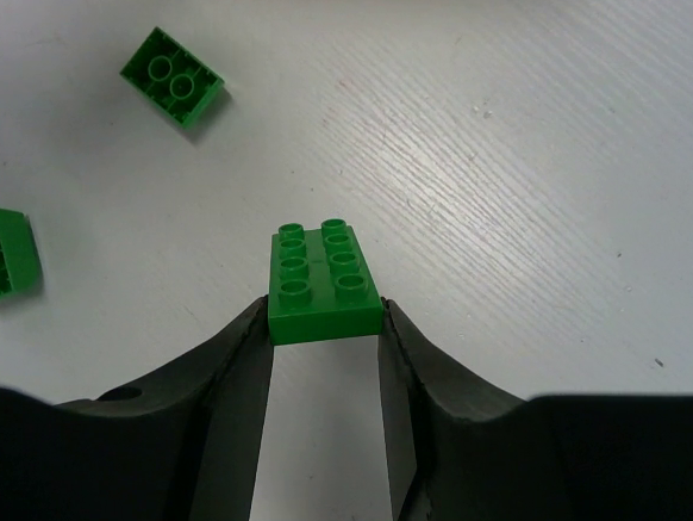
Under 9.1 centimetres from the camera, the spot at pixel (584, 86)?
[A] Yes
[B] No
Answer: [B] No
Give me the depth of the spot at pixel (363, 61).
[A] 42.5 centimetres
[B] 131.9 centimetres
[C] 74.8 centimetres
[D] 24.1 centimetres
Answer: [D] 24.1 centimetres
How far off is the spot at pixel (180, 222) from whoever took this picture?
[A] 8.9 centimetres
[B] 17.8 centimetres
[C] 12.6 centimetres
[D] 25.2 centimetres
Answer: [D] 25.2 centimetres
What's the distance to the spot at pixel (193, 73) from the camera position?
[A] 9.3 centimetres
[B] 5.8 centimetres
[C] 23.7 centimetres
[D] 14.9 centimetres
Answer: [C] 23.7 centimetres
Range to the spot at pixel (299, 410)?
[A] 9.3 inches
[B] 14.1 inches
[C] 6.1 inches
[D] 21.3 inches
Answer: [A] 9.3 inches
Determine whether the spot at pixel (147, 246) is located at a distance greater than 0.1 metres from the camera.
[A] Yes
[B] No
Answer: [A] Yes
